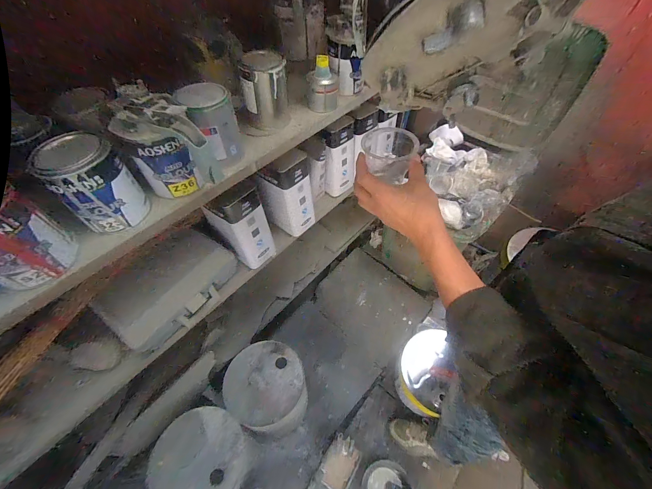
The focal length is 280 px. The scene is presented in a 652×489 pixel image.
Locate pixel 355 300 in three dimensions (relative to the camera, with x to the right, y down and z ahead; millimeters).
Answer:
(158, 293, 1446)

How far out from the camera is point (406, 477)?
1.027m

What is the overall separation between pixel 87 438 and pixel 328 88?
1162mm

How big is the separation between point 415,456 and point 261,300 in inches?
34.25

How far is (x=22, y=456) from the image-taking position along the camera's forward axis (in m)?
0.547

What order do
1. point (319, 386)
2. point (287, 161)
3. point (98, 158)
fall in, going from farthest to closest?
point (319, 386) > point (287, 161) > point (98, 158)

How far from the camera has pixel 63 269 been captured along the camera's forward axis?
434mm

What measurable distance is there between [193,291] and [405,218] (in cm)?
59.1

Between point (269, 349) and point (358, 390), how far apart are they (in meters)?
0.517

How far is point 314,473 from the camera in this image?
107.6cm

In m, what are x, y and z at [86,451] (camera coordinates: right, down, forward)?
(-0.667, 0.576, 0.766)

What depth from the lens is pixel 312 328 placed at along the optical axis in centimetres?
137.6

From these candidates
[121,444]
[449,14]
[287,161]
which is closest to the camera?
[449,14]

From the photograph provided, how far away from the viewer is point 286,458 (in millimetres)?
1059

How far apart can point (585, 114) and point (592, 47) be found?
19.8 cm

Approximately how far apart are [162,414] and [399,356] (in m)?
0.937

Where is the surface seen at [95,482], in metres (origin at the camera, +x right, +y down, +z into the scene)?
(-0.612, 0.632, 0.732)

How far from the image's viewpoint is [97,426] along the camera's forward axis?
803mm

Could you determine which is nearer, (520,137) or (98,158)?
(98,158)

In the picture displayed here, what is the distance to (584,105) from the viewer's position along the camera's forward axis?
34.95 inches

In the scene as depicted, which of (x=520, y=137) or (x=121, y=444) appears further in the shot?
(x=520, y=137)

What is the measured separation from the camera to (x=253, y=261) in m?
0.828

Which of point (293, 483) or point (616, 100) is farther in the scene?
point (293, 483)
